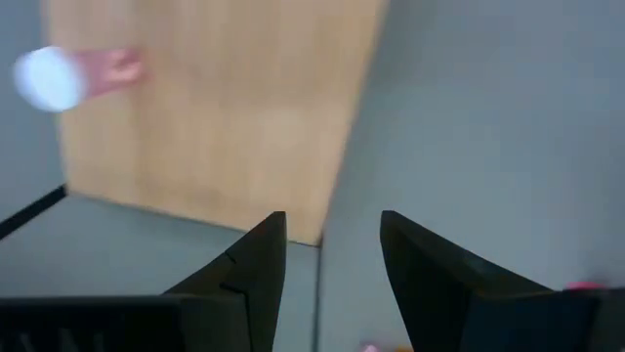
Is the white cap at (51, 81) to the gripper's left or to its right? Left.
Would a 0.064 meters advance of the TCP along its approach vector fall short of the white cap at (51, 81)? No.
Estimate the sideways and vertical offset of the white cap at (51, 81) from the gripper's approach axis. Left by 0.127 meters, then up by 0.046 meters.
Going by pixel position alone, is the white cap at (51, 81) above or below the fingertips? Above.
